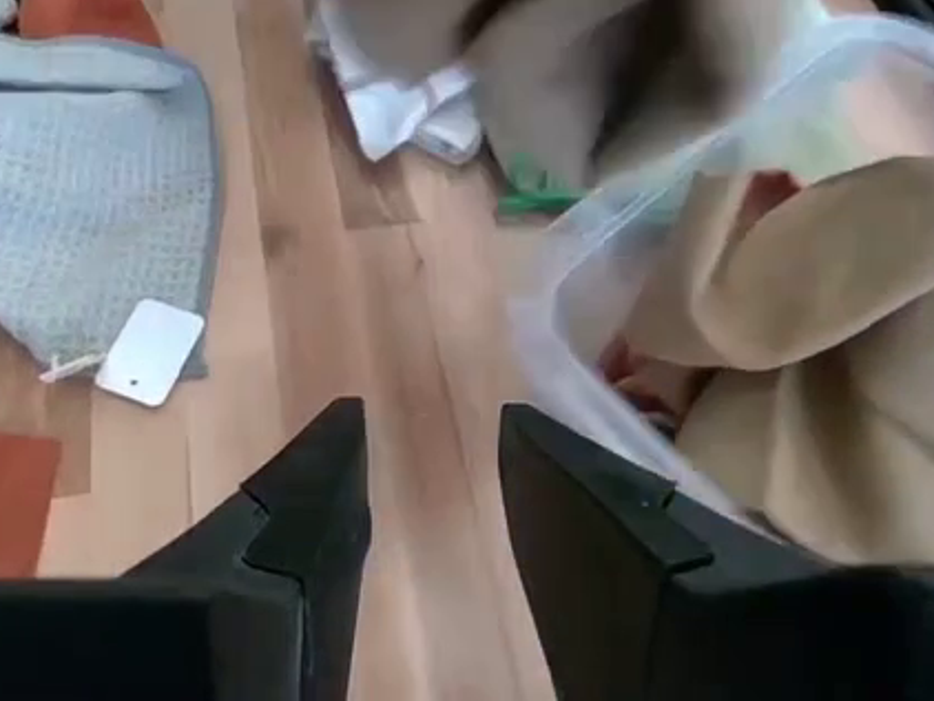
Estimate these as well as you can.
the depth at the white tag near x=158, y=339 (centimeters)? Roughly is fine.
That's 34cm.
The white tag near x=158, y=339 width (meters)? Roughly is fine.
I'd estimate 0.03m.
